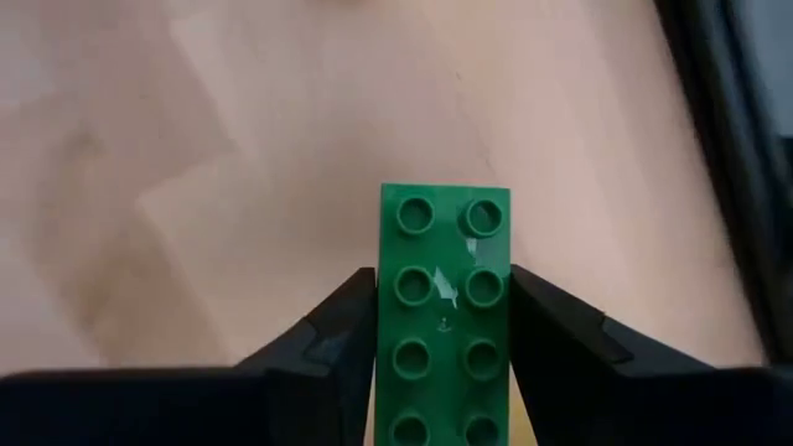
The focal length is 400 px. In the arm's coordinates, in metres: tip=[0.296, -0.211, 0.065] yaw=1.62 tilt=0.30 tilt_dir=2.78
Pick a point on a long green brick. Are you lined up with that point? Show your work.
Long green brick: pixel (442, 309)
Where the gripper would land: (434, 291)
Error right in the image ≈ -0.001 m
Error up in the image ≈ 0.000 m
Image right, in the arm's axes = (cos(yaw), sin(yaw)) = (cos(1.62), sin(1.62)) = (-0.049, 0.999)
Image up, in the arm's axes = (-sin(yaw), cos(yaw)) = (-0.999, -0.049)
Move = error right × image right + error up × image up = -0.001 × (-0.049, 0.999) + 0.000 × (-0.999, -0.049) = (0.000, -0.001) m
Goal = tip + move = (0.296, -0.211) + (0.000, -0.001) = (0.296, -0.212) m
Length of the move = √(0.000² + (-0.001)²) = 0.001 m
Lined up (within 0.02 m)? 0.001 < 0.02, so yes
